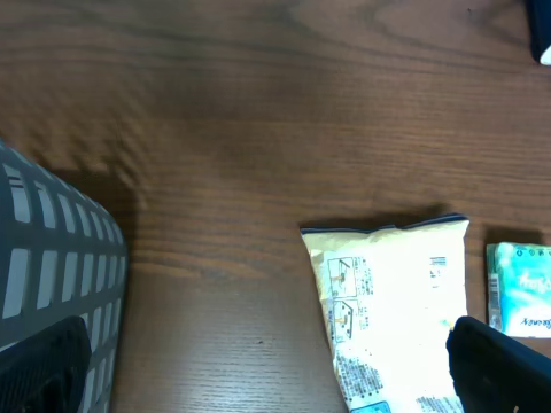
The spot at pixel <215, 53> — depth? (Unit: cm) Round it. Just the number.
35
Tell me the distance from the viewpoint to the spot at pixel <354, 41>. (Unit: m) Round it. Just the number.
0.36
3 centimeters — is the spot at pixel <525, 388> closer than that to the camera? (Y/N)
N.
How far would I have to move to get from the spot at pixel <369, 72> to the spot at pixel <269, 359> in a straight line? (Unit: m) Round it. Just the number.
0.27
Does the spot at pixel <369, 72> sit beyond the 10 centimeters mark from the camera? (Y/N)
Y.
